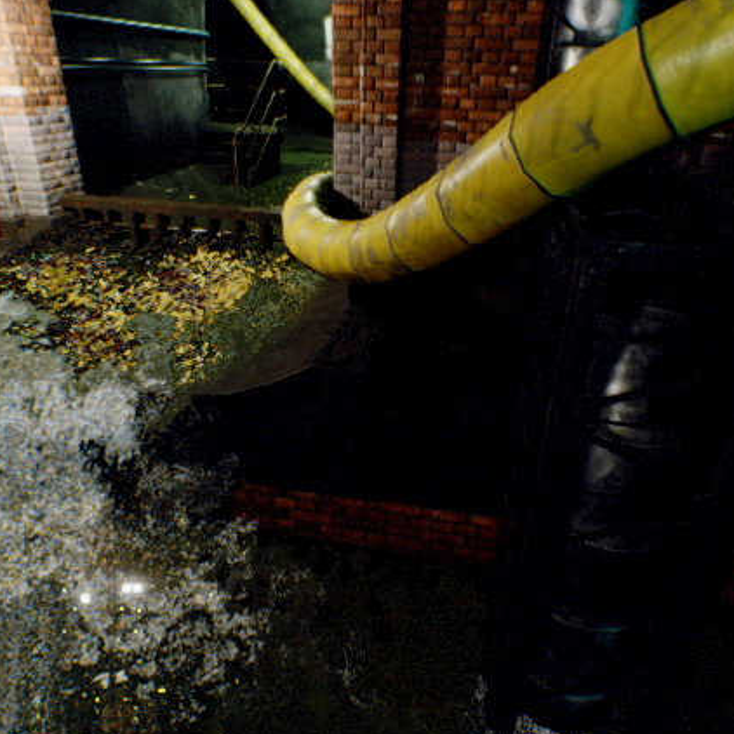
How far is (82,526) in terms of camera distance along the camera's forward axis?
4.29 meters

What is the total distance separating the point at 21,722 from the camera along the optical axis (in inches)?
240

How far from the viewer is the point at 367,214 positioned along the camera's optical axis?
5150mm

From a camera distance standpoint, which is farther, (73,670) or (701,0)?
(73,670)

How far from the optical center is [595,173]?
6.38ft

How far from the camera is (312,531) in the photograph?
13.8ft

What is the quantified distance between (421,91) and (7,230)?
455 cm

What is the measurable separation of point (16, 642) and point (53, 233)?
13.4 ft

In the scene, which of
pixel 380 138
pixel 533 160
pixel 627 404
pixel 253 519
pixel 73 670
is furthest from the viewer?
pixel 73 670

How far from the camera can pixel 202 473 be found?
402cm

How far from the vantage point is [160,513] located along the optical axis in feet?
14.4

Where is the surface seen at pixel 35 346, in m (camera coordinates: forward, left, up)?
(4.93, 2.87, 0.19)

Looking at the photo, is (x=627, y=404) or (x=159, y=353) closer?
(x=627, y=404)

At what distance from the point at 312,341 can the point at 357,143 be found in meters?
2.21

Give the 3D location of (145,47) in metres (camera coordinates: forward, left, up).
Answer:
(8.25, 3.37, 4.88)

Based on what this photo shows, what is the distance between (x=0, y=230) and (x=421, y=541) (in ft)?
17.5

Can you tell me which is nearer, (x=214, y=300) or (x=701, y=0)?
(x=701, y=0)

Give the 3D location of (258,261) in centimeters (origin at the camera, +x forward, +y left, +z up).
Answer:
(609, 119, 118)

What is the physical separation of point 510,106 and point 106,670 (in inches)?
263

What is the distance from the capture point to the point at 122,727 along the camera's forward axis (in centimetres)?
605

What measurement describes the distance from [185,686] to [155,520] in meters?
2.14

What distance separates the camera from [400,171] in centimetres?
499

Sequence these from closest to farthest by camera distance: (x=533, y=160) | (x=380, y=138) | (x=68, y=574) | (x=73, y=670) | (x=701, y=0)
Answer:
1. (x=701, y=0)
2. (x=533, y=160)
3. (x=380, y=138)
4. (x=68, y=574)
5. (x=73, y=670)
